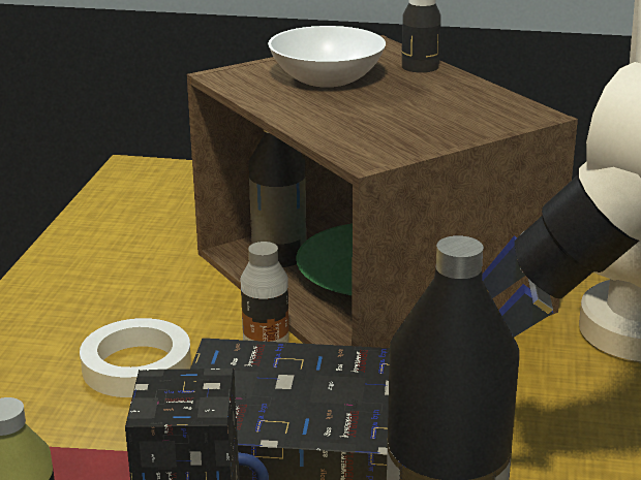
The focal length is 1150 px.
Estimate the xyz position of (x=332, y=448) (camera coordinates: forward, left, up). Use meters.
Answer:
(0.962, -0.010, -0.175)

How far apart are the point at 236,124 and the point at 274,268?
0.247 meters

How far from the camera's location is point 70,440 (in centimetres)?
107.1

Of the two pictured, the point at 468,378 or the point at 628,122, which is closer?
the point at 468,378

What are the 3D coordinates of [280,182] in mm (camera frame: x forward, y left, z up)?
(1297, 45, 66)

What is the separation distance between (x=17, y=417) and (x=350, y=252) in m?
0.589

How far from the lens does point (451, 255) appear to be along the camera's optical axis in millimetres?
730

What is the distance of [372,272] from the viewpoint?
1.090 metres

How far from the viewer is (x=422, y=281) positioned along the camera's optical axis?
113.2 cm

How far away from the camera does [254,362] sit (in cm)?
107.9

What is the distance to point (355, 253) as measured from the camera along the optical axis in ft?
3.525

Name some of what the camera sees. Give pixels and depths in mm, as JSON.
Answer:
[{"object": "bottle", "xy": [278, 197], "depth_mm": 1305}]

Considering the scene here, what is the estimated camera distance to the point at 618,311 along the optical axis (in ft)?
3.918

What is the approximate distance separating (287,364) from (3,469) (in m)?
0.305

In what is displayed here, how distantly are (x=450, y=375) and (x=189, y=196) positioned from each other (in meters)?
0.861

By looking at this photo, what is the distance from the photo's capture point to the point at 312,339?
1207mm
